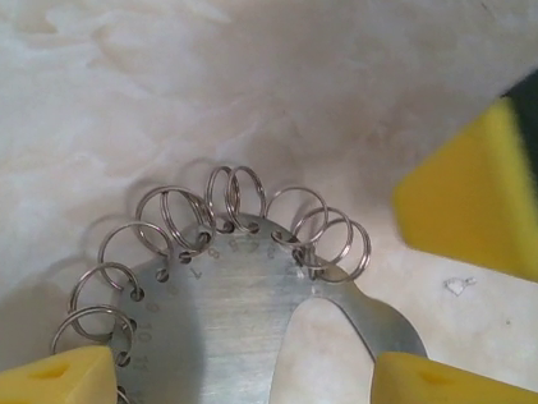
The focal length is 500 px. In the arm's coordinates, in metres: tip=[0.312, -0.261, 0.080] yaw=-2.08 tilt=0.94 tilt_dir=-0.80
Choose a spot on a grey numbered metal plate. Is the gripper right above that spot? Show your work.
Grey numbered metal plate: at (196, 379)
Where the gripper would land: (165, 391)
Gap right in the image: about 0.009 m
Gap up in the image: about 0.004 m
Image right, in the arm's axes = (cos(yaw), sin(yaw)) = (cos(-2.08), sin(-2.08)) = (-0.487, -0.873)
Image up, in the arm's axes = (-sin(yaw), cos(yaw)) = (0.873, -0.487)
Move = gap right * image right + gap up * image up = 0.009 * (-0.487, -0.873) + 0.004 * (0.873, -0.487) = (-0.001, -0.010) m
Target = tip + move = (0.312, -0.261) + (-0.001, -0.010) = (0.311, -0.271) m
Distance to move = sqrt((-0.001)^2 + (-0.010)^2) = 0.010 m
Lined up (within 0.02 m)? 0.010 < 0.02, so yes
